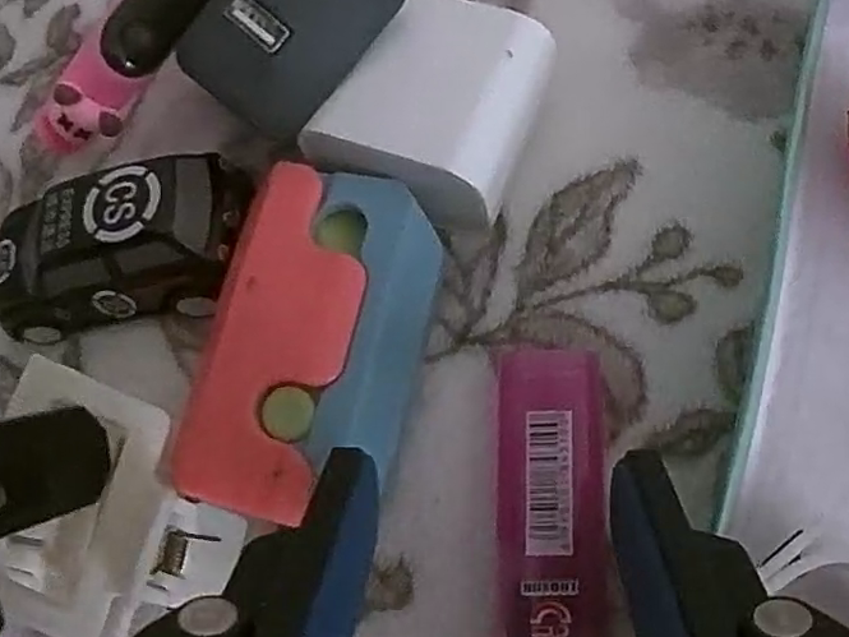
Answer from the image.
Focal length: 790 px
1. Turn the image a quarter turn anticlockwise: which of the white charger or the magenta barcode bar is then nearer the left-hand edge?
the white charger
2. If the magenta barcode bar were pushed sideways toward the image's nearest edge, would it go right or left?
right
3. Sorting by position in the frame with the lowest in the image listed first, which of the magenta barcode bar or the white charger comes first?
the magenta barcode bar
